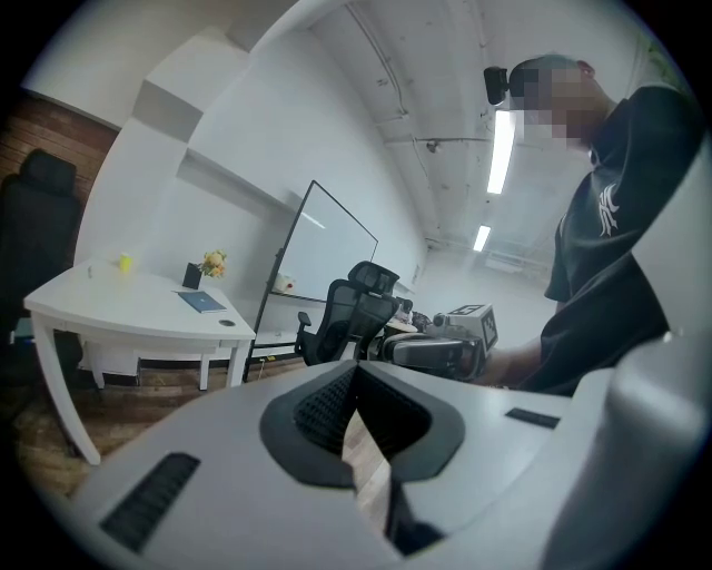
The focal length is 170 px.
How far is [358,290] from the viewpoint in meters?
1.00

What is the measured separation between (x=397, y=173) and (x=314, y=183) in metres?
2.02

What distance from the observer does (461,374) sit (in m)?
0.19

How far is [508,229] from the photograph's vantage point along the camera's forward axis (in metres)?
2.89

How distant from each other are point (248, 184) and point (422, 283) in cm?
521.3

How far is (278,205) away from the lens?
4.005 feet

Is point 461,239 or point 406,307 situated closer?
point 406,307

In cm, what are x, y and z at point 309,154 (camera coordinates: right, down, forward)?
(-39.2, -108.5, 118.7)

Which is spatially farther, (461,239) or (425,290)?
(425,290)

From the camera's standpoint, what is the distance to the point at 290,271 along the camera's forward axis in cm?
120.2

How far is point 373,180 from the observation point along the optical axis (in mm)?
2025

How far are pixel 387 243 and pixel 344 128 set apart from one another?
6.146 feet

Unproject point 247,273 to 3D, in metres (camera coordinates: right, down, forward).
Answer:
(-0.865, -0.072, 1.197)

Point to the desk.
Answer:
[135,306]

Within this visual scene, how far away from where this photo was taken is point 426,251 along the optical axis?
5342mm

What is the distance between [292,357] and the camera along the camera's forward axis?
184.5 cm

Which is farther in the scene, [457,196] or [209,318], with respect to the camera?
[457,196]

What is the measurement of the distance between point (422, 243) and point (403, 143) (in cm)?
327.5
